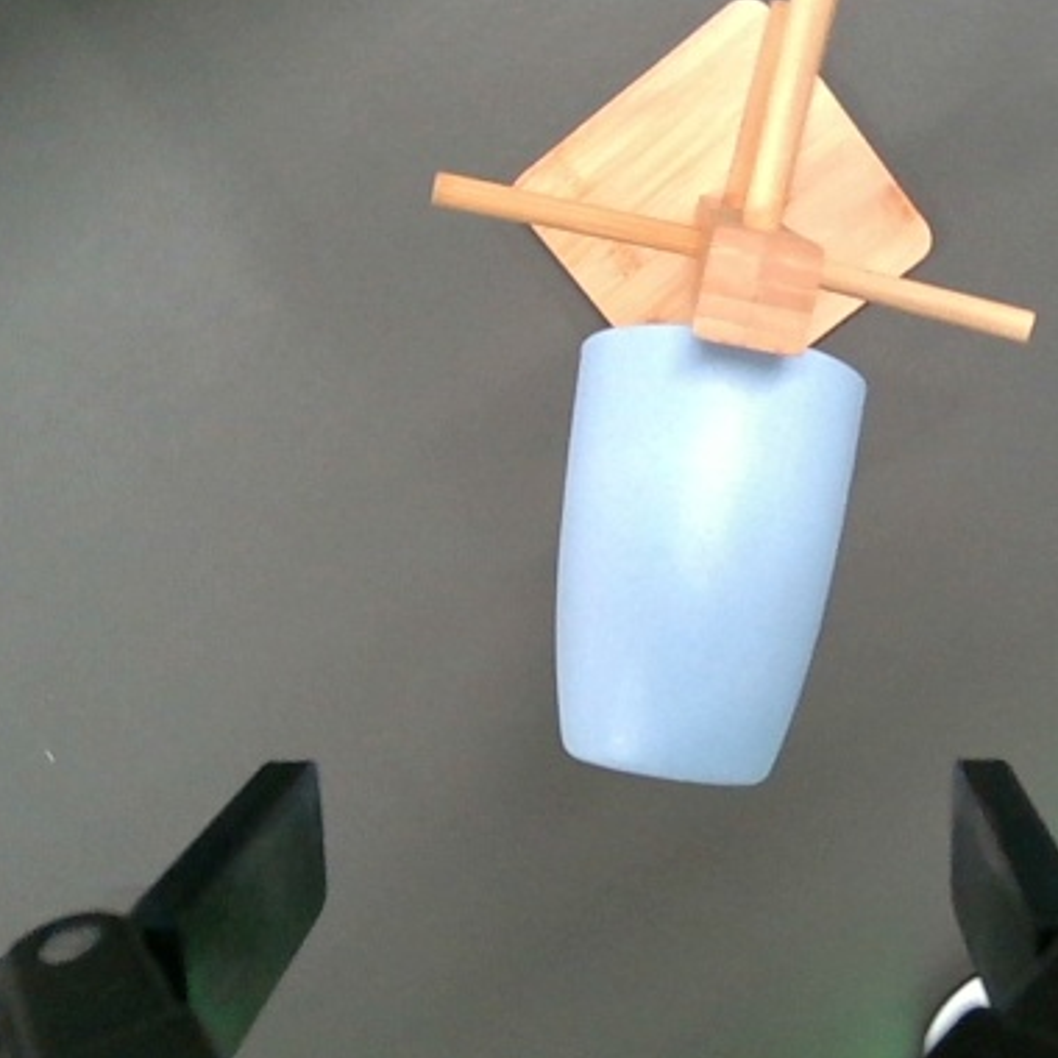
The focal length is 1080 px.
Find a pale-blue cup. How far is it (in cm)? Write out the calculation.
Position in the image: (708, 449)
Opposite edges: (560, 535), (830, 575)
Size in the image = √((830 − 560)² + (575 − 535)²) = 273 px
True size ≈ 7.0 cm
Depth = focal length × true size / size in the image = 1080 × 7.0 / 273 = 27.7 cm
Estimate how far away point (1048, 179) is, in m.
0.562
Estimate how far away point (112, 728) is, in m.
0.628
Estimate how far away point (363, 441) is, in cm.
59.1
